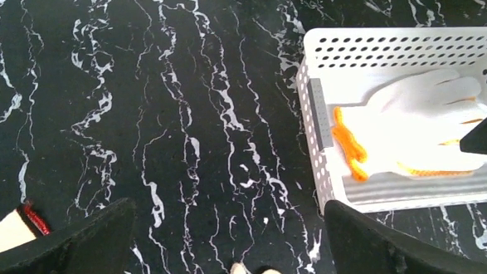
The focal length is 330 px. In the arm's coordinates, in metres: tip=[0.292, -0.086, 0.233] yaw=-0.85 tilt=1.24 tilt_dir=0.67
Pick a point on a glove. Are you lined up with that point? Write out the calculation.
Glove: at (407, 131)
Going straight down, the gripper lands at: (206, 254)
Error right in the image ≈ 0.248 m
Error up in the image ≈ 0.151 m
Image right, in the arm's axes = (cos(yaw), sin(yaw)) = (cos(-0.85), sin(-0.85)) = (0.660, -0.751)
Image up, in the arm's axes = (-sin(yaw), cos(yaw)) = (0.751, 0.660)
Move = error right × image right + error up × image up = 0.248 × (0.660, -0.751) + 0.151 × (0.751, 0.660) = (0.277, -0.087) m
Goal = tip + move = (0.292, -0.086) + (0.277, -0.087) = (0.569, -0.173) m
Distance to move = √(0.277² + (-0.087)²) = 0.290 m
Lined up (within 0.02 m)? 0.290 ≥ 0.02, so no
